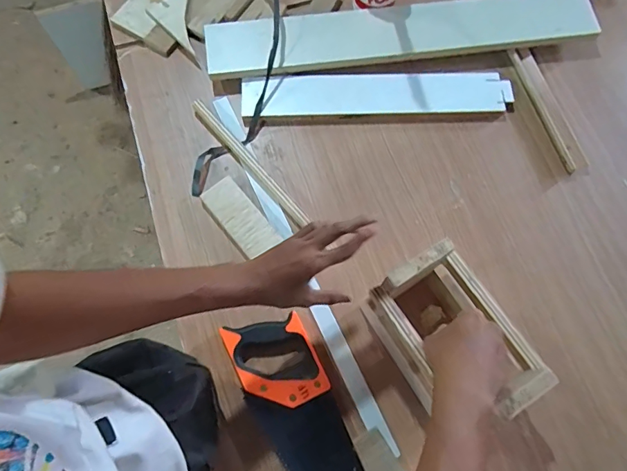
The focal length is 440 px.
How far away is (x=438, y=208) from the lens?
728 mm

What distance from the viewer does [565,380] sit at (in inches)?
25.04

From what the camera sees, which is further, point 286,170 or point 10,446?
point 286,170

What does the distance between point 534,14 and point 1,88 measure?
1.778 metres

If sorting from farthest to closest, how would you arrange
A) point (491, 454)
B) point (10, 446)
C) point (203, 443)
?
point (491, 454) > point (203, 443) > point (10, 446)

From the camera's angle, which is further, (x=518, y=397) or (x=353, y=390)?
(x=353, y=390)

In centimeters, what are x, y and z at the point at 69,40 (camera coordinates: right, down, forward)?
(-77.5, -61.9, 140.8)

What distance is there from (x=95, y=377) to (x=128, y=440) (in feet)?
0.232

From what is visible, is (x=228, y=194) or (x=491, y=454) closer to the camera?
(x=491, y=454)

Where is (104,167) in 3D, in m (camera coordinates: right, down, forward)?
(-0.719, -0.234, 1.522)

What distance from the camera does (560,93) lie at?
2.629ft

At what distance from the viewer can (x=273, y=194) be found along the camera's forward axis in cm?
73.0

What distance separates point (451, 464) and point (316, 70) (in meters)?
0.640

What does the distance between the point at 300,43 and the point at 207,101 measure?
0.191 metres

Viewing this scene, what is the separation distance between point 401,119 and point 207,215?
14.54 inches

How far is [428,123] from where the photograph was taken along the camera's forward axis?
0.764 metres

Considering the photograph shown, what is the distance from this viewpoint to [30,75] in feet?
5.517

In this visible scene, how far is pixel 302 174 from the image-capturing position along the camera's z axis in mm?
743

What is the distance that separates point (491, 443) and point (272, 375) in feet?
1.041

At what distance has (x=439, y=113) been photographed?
2.521ft

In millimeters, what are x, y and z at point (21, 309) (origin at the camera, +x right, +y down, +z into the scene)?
(-243, 62, 369)

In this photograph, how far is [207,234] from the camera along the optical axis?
2.347ft

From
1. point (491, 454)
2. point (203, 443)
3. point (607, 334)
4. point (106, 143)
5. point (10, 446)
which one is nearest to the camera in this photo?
point (10, 446)
